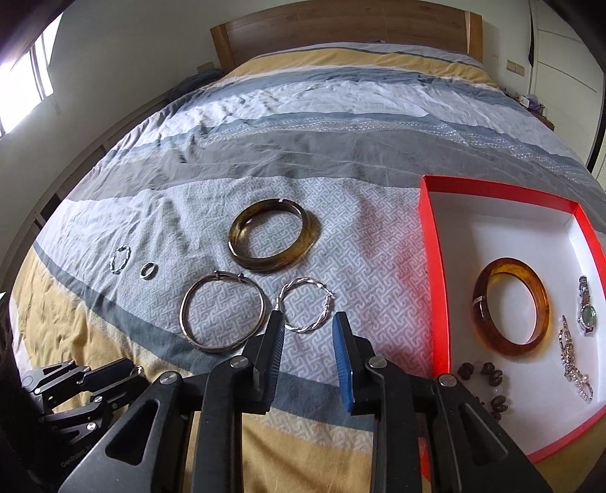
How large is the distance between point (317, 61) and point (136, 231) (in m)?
1.12

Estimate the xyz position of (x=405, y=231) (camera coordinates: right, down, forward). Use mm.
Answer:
(80, -22, 179)

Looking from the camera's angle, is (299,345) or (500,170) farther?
(500,170)

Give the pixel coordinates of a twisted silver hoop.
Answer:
(299, 283)

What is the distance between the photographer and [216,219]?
0.23m

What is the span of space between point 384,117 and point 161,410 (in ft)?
1.48

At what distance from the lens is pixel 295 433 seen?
108mm

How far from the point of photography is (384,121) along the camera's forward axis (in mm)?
329

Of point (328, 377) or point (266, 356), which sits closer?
point (266, 356)

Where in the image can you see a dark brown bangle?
(273, 235)

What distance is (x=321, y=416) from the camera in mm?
113

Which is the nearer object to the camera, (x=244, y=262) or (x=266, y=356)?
(x=266, y=356)

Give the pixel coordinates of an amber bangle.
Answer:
(511, 307)

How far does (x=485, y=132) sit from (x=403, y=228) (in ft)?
1.13

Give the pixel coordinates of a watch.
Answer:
(586,310)

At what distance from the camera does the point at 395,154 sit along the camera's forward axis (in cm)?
25.2

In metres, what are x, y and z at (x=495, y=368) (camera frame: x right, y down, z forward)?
(0.121, 0.071, 0.102)

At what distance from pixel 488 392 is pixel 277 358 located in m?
0.13

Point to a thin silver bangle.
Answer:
(222,314)

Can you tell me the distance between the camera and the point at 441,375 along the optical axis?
0.07 m

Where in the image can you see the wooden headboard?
(341, 27)

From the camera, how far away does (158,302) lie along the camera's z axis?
0.17 m

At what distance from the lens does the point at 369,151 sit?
26.4 centimetres
